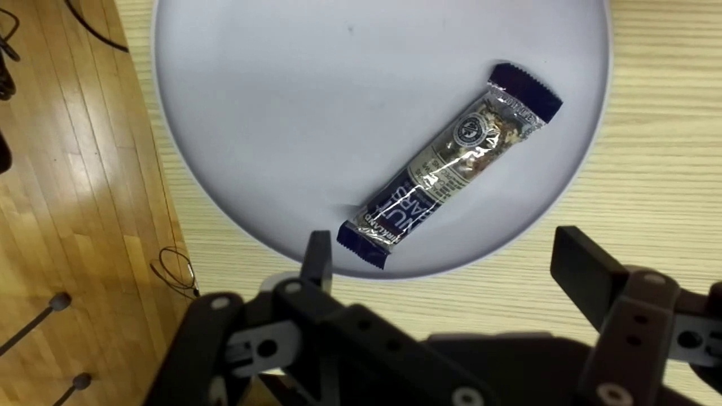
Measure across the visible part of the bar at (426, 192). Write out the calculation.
Physical size ≈ 16.0 cm
Edges: (362, 259), (536, 80)
Size in pixels = sqrt((536 - 362)^2 + (259 - 80)^2) = 250 px
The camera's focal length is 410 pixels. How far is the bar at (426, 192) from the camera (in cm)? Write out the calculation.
Distance = focal length * physical size / size in pixels = 410 * 16.0 / 250 = 26.2 cm
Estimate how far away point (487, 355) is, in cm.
8.9
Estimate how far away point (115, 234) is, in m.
1.339
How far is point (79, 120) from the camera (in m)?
1.153
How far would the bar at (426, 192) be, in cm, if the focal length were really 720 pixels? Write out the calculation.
Distance = focal length * physical size / size in pixels = 720 * 16.0 / 250 = 46.1 cm
